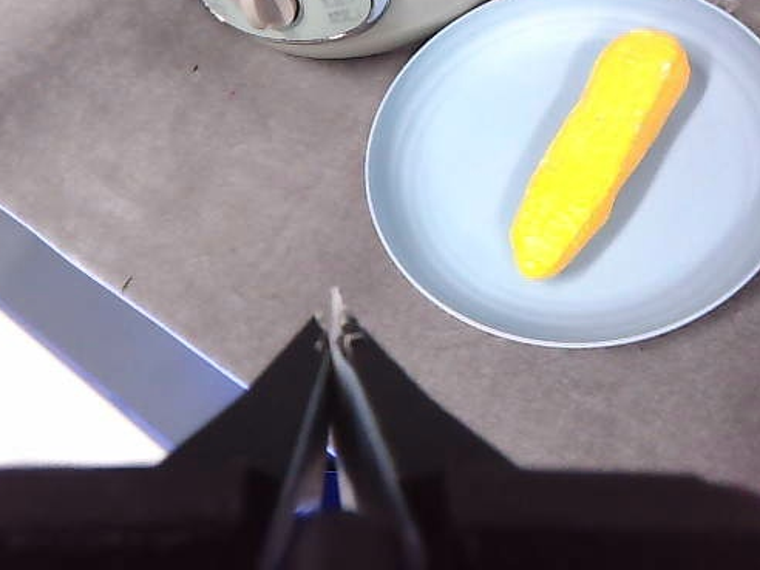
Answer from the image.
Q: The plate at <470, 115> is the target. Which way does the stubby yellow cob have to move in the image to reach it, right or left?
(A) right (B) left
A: B
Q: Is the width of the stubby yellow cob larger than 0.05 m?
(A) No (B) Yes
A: A
